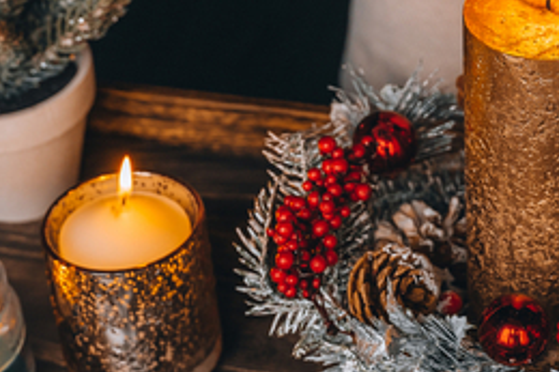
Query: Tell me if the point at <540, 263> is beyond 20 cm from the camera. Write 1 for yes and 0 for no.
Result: 1
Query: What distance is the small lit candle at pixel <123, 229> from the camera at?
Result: 58.9 cm
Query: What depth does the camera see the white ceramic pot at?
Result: 66.4 cm
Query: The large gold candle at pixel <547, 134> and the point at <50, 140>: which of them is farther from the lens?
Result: the point at <50, 140>
